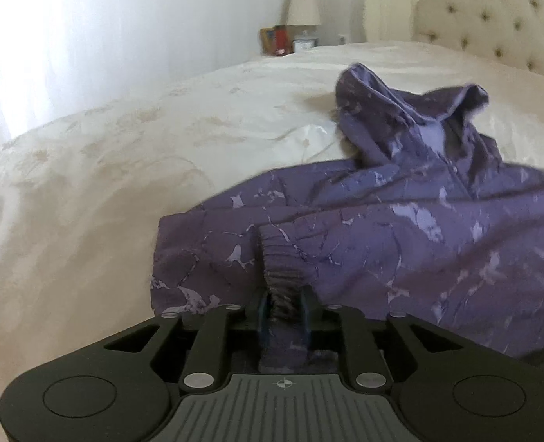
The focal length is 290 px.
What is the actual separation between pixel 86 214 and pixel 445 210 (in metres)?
0.276

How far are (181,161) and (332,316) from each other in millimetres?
209

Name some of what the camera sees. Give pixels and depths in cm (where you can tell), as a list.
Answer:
- ribbed sleeve cuff (281, 272): 14.6 cm
- tufted cream headboard (522, 17)
- lamp (303, 8): 120.3 cm
- cream bed (130, 154): 27.5 cm
- large purple hooded jacket (424, 217): 18.2 cm

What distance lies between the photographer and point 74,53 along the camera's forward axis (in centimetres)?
76.9

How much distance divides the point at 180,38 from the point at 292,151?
1.166 meters

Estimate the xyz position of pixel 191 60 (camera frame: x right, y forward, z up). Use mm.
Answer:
(-374, 1151, 733)

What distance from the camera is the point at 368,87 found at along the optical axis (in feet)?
0.927

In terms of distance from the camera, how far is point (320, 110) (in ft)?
1.164

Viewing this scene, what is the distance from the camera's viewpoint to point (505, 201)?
19.1cm

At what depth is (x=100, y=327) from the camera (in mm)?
127

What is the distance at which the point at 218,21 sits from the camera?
113.9 centimetres

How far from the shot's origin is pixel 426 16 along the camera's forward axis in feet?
2.977

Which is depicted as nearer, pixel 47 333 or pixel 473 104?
pixel 47 333

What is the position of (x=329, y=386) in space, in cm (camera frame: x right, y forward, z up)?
(1.4, 6.1, -4.0)

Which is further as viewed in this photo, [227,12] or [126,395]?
[227,12]

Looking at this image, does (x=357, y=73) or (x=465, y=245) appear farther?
(x=357, y=73)

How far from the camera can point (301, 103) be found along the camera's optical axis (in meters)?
0.380

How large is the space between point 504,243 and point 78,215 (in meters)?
0.332
